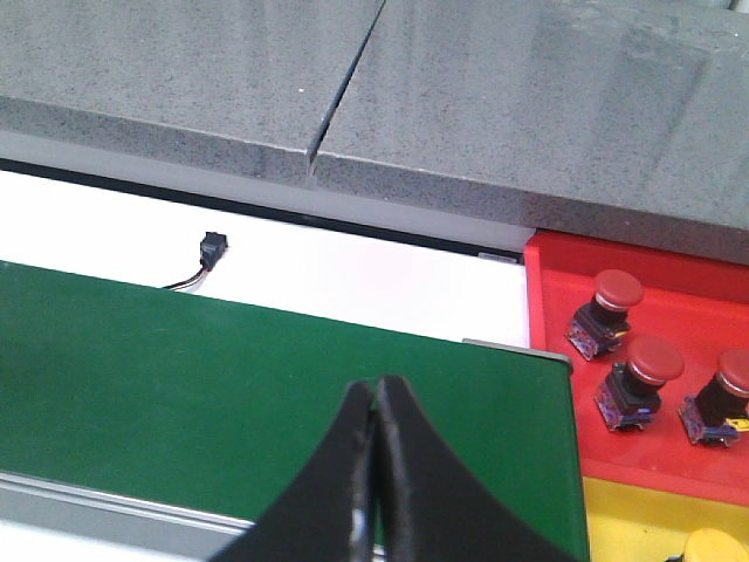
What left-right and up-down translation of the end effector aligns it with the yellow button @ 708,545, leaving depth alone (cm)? 18.0 centimeters to the right, 18.1 centimeters down
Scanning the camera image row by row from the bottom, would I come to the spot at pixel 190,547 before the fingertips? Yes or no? yes
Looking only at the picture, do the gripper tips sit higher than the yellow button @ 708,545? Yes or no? yes
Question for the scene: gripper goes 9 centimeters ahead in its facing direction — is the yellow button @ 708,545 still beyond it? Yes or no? yes
